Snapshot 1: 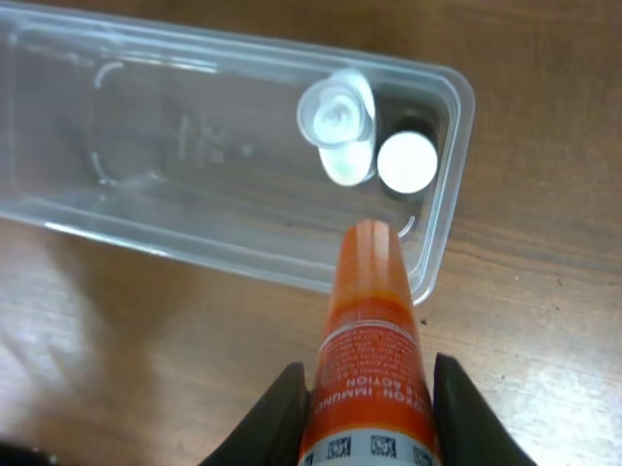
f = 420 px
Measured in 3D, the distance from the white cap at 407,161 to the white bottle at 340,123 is 47 millimeters.
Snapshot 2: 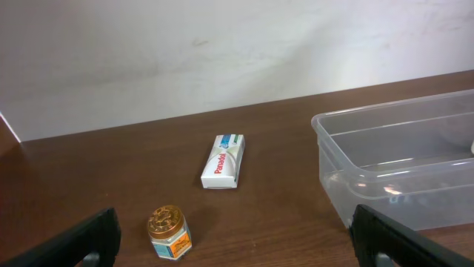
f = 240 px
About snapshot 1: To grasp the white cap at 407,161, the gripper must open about 31 millimeters.
